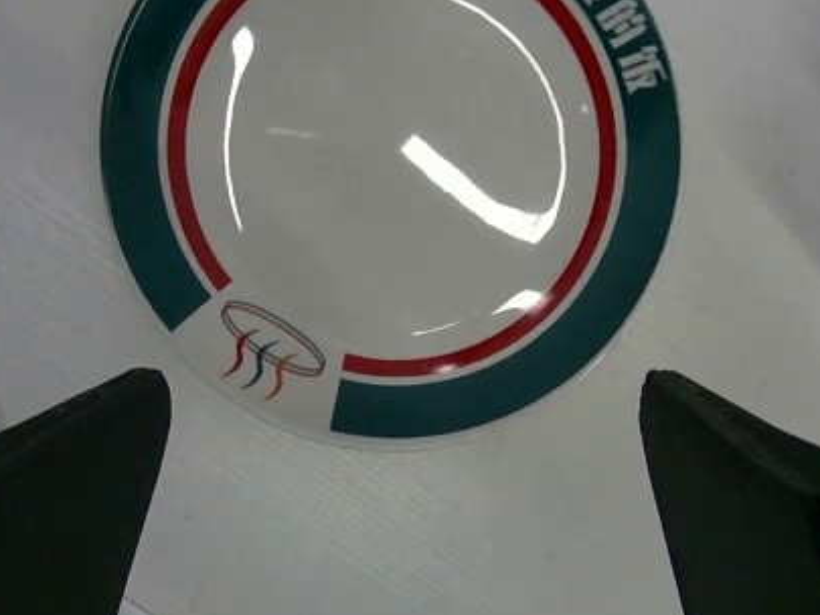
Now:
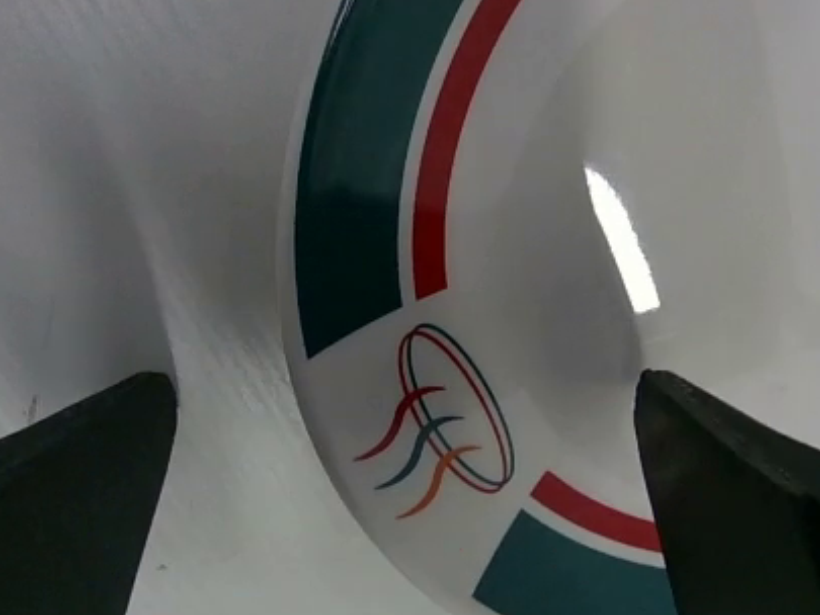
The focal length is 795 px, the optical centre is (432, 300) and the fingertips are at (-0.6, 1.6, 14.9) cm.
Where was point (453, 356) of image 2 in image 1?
[256, 313]
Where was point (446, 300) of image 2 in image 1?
[235, 287]
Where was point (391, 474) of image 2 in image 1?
[249, 379]
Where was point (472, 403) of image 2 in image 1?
[281, 333]
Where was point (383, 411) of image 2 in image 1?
[228, 349]
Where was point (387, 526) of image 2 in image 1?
[259, 406]
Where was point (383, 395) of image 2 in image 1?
[224, 341]
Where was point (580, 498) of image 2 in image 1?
[372, 362]
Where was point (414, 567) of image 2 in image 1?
[285, 423]
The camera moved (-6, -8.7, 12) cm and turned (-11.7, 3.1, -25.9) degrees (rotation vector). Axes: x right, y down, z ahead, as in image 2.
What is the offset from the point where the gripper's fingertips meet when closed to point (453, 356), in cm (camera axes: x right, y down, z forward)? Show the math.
In image 1: (256, 313)
Lens distortion: small
Corrected for the turn = (256, 313) rotated by (11.7, -3.1, 25.9) degrees = (256, 61)
Shift in y = 61 - 356 = -295 px
Pixels from centre = 61 - 300 = -239 px
Depth = (focal length · move down - pixels from centre · move ahead) / shift = (795 · (-8.7) - (-239) · 12) / (-295) = (-6916.5 - (-2868)) / (-295) = -4048.5 / (-295) = 13.7 cm
Right of the camera = (x - centre x) · depth / focal length = (453 - 432) · 13.7 / 795 = 0.4 cm
Down from the camera = (y - centre y) · depth / focal length = (356 - 300) · 13.7 / 795 = 1.0 cm
From the fingertips = (right, down, depth) - fingertips = (0.4, 1.0, 13.7) - (-0.6, 1.6, 14.9) = (1.0, -0.6, -1.2) cm
Between the fingers? maybe
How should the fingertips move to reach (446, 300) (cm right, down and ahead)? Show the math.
In image 1: (235, 287)
Lens distortion: small
Corrected for the turn = (235, 287) rotated by (11.7, -3.1, 25.9) degrees = (246, 26)
Shift in y = 26 - 300 = -274 px
Pixels from centre = 26 - 300 = -274 px
Depth = (focal length · move down - pixels from centre · move ahead) / shift = (795 · (-8.7) - (-274) · 12) / (-274) = (-6916.5 - (-3288)) / (-274) = -3628.5 / (-274) = 13.2 cm
Right of the camera = (x - centre x) · depth / focal length = (446 - 432) · 13.2 / 795 = 0.2 cm
Down from the camera = (y - centre y) · depth / focal length = (300 - 300) · 13.2 / 795 = 0.0 cm
From the fingertips = (right, down, depth) - fingertips = (0.2, 0.0, 13.2) - (-0.6, 1.6, 14.9) = (0.8, -1.6, -1.7) cm
Between the fingers? no
